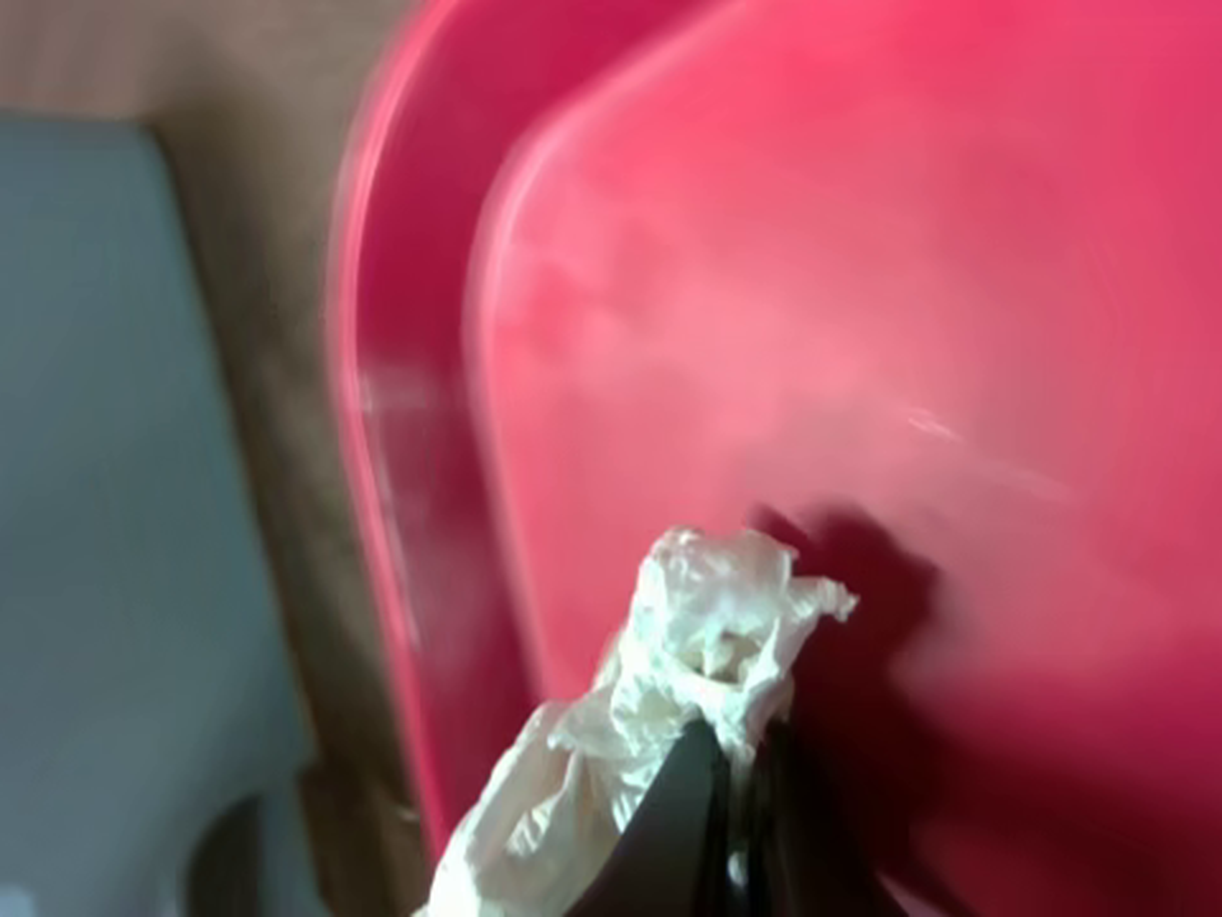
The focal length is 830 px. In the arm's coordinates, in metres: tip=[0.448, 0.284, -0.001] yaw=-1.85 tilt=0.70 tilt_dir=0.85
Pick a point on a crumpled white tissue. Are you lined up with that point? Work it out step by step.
Crumpled white tissue: pixel (691, 671)
Spot straight below the gripper: (774, 733)
Gap right in the image ≈ 0.004 m
Gap up in the image ≈ 0.016 m
Image right, in the arm's axes = (cos(yaw), sin(yaw)) = (cos(-1.85), sin(-1.85)) = (-0.276, -0.961)
Image up, in the arm's axes = (-sin(yaw), cos(yaw)) = (0.961, -0.276)
Move = gap right × image right + gap up × image up = 0.004 × (-0.276, -0.961) + 0.016 × (0.961, -0.276) = (0.014, -0.008) m
New position = tip + move = (0.448, 0.284) + (0.014, -0.008) = (0.462, 0.276) m
Length of the move = √(0.014² + (-0.008)²) = 0.016 m
Lined up (within 0.02 m)? 0.016 < 0.02, so yes
